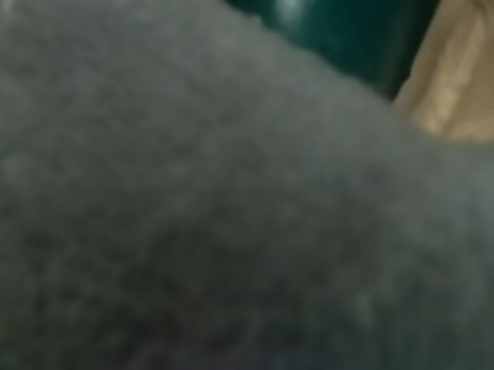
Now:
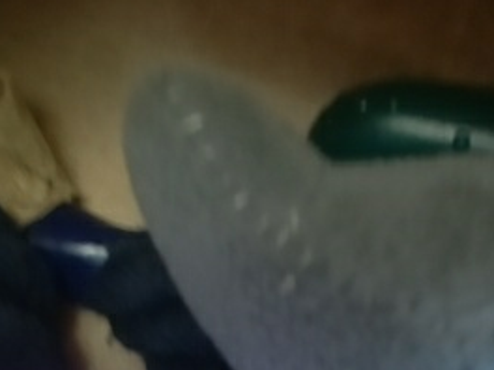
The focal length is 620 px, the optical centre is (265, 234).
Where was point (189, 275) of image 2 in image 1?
moved
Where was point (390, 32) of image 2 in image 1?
out of view
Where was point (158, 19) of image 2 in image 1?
out of view
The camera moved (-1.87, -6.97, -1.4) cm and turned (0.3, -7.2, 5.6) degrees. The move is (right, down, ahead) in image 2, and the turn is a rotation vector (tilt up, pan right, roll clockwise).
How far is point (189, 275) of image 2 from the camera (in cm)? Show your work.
Same point in image 1: it moved, so can't triangulate
Depth ≈ 6.3 cm
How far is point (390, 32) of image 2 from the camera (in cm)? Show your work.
Same point in image 1: out of view, so can't triangulate
Depth ≈ 8.8 cm
